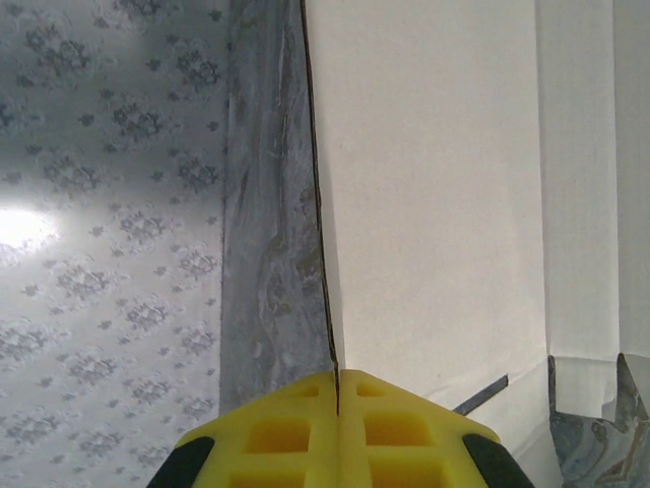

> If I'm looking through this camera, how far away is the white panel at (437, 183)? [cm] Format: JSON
{"answer_cm": 13.1}
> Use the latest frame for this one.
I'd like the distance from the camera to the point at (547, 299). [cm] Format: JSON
{"answer_cm": 17.9}
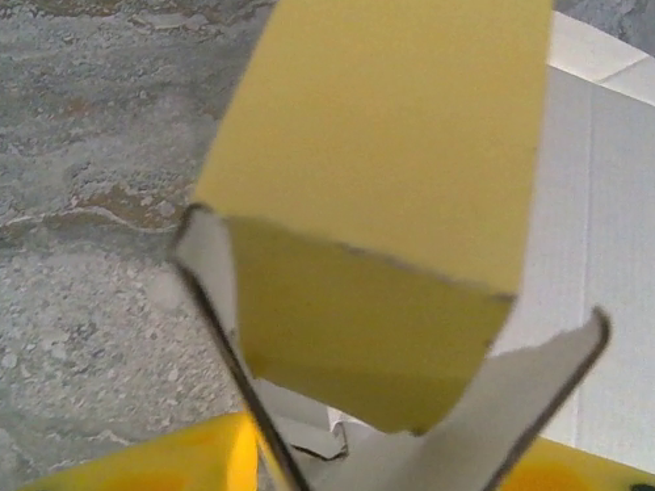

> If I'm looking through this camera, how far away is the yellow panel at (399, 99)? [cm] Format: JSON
{"answer_cm": 4.7}
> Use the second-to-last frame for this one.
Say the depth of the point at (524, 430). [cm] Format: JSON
{"answer_cm": 16.8}
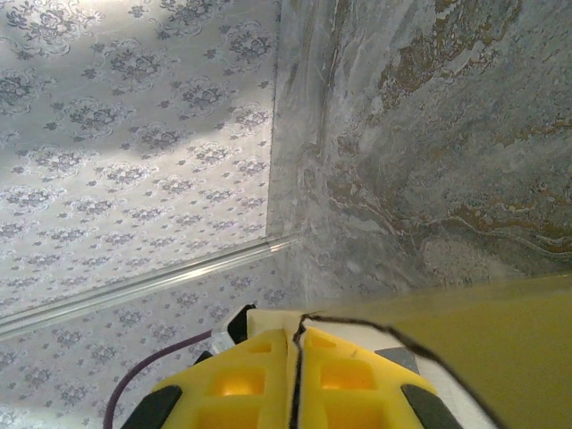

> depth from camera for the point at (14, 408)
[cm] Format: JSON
{"answer_cm": 68.5}
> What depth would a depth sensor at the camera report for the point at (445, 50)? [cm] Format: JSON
{"answer_cm": 17.9}
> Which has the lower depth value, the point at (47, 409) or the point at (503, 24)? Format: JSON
{"answer": "point at (503, 24)"}
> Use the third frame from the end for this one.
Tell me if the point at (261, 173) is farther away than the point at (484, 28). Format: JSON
{"answer": true}
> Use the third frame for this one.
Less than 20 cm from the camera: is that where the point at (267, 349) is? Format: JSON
{"answer": true}
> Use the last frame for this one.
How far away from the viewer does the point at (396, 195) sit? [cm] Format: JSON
{"answer_cm": 26.1}
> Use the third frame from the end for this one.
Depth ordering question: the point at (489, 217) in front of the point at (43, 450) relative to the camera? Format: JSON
{"answer": true}
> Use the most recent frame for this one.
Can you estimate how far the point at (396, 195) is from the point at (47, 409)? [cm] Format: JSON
{"answer_cm": 80.9}
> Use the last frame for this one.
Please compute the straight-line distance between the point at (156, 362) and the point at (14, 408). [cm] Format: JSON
{"answer_cm": 27.3}
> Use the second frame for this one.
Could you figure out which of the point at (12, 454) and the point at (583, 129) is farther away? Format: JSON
{"answer": "point at (583, 129)"}
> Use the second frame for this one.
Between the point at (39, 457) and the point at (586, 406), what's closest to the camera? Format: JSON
{"answer": "point at (39, 457)"}
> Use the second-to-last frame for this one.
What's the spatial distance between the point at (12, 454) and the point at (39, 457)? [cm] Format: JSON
{"answer_cm": 0.7}
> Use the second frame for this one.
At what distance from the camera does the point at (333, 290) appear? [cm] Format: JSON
{"answer_cm": 4.3}
